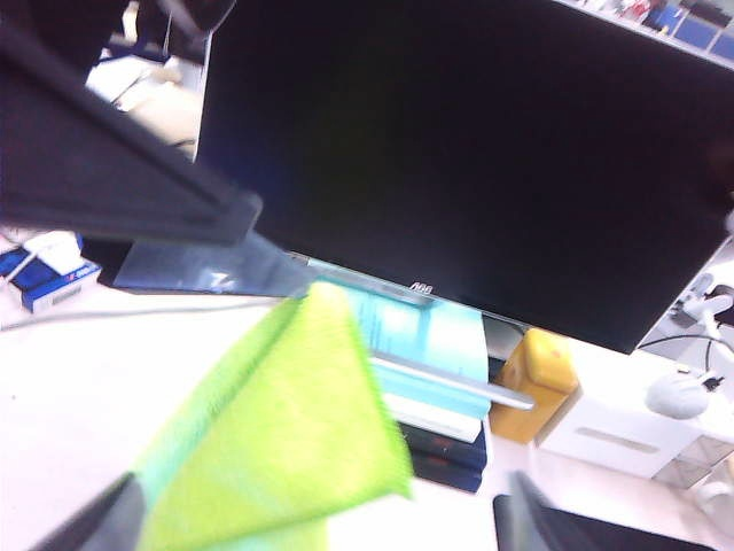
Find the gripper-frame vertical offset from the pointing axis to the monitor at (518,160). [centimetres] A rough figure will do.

8 down

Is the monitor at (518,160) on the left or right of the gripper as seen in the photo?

right

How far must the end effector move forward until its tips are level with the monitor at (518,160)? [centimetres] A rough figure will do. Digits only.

42

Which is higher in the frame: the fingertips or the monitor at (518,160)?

the monitor at (518,160)

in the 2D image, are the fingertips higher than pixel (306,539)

yes

